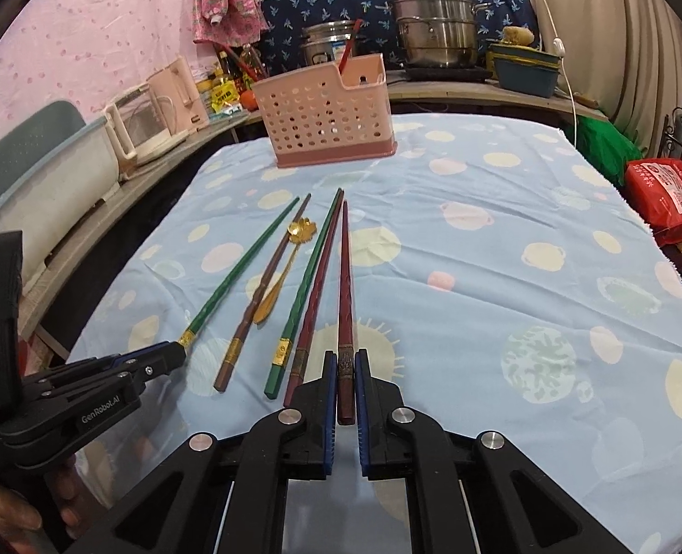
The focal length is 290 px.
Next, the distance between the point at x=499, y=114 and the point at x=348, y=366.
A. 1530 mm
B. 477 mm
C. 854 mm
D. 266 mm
C
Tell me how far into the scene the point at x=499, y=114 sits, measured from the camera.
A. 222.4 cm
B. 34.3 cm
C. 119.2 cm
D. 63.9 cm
D
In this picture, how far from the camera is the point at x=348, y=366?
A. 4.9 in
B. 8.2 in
A
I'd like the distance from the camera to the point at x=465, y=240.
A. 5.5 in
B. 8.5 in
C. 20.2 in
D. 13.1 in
B
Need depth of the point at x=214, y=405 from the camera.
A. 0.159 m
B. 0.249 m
A
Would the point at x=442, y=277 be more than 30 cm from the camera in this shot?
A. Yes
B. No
B
